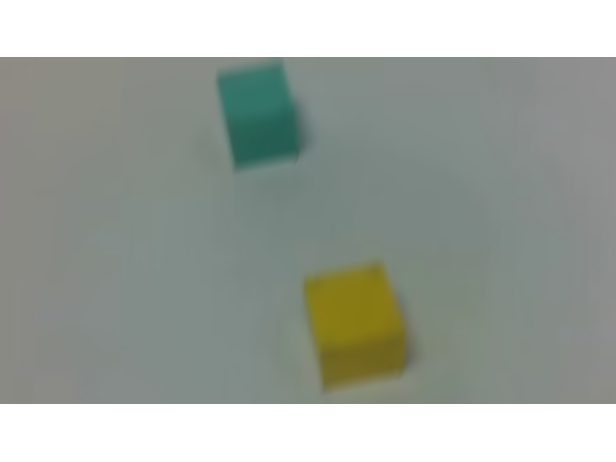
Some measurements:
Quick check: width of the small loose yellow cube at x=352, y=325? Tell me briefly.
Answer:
That'd be about 4.1 cm.
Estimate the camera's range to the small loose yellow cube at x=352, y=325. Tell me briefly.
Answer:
37.1 cm or so.
